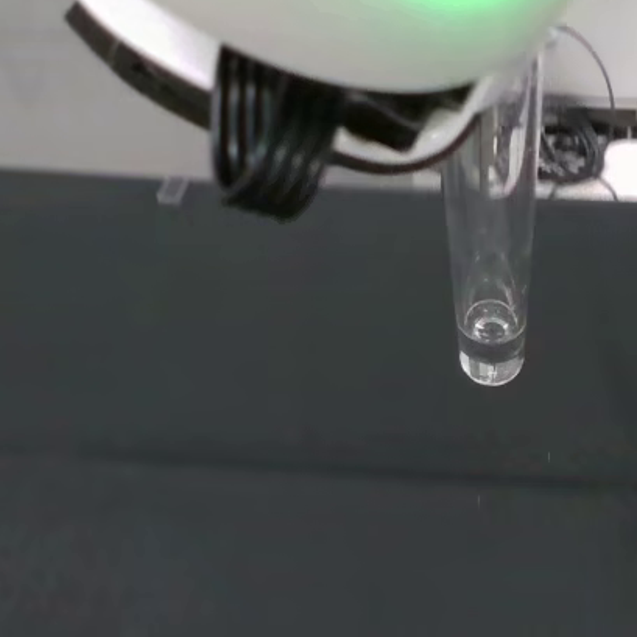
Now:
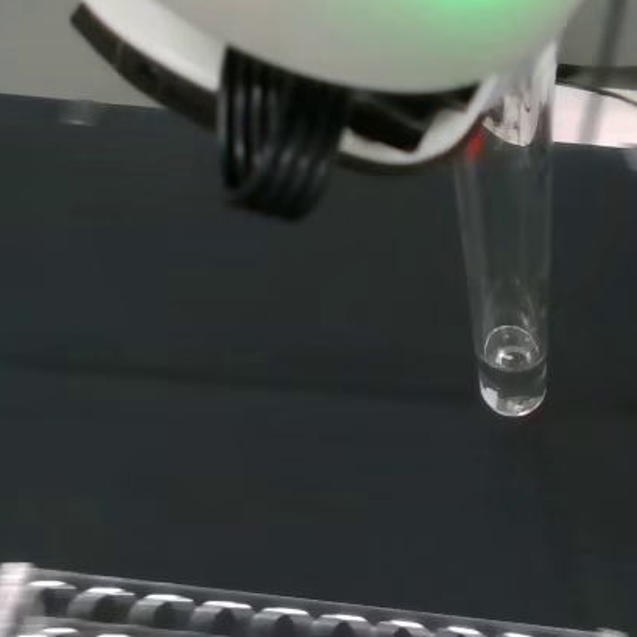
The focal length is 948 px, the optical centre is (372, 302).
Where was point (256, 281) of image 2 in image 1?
[351, 358]
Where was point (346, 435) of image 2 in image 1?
[455, 526]
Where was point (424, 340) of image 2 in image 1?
[533, 418]
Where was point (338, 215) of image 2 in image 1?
[433, 286]
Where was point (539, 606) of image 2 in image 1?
out of view
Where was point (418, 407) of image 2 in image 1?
[532, 494]
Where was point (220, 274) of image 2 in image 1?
[313, 352]
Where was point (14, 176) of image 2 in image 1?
[105, 257]
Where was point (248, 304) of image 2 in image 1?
[344, 383]
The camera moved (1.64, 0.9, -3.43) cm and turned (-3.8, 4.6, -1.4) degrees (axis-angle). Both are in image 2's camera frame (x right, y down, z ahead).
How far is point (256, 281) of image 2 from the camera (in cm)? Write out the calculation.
Match in image 1: (351, 358)
Lens distortion: small
Corrected for the turn = (351, 358) rotated by (3.8, -4.6, 1.4) degrees = (274, 294)
Disparity in x = 274 - 256 = 18 px
Pixels from centre = 274 - 372 = -98 px
Depth = (focal length * move right - pixels from centre * move ahead) / disparity = (948 * 1.64 - (-98) * (-3.43)) / 18 = (1554.72 - 336.14) / 18 = 1218.58 / 18 = 67.7 cm
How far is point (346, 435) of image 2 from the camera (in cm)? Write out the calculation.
Match in image 1: (455, 526)
Lens distortion: small
Corrected for the turn = (455, 526) rotated by (3.8, -4.6, 1.4) degrees = (373, 461)
Disparity in x = 373 - 346 = 27 px
Pixels from centre = 373 - 372 = 1 px
Depth = (focal length * move right - pixels from centre * move ahead) / disparity = (948 * 1.64 - 1 * (-3.43)) / 27 = (1554.72 - (-3.43)) / 27 = 1558.15 / 27 = 57.7 cm
